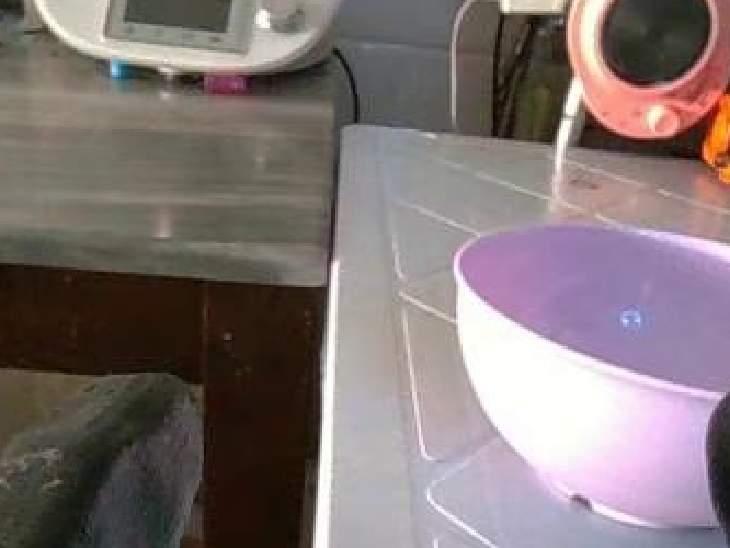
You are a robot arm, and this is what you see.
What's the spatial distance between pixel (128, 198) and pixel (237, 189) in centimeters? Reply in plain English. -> Straight-line distance, pixel (128, 198) to pixel (237, 189): 6.7 cm.
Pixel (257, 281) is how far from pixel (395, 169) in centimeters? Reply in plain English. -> Pixel (395, 169) and pixel (257, 281) are 22.5 cm apart.
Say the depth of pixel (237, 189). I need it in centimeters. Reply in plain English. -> Pixel (237, 189) appears at a camera distance of 54.6 cm.
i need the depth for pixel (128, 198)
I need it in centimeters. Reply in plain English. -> In camera coordinates, pixel (128, 198) has a depth of 51.1 cm.
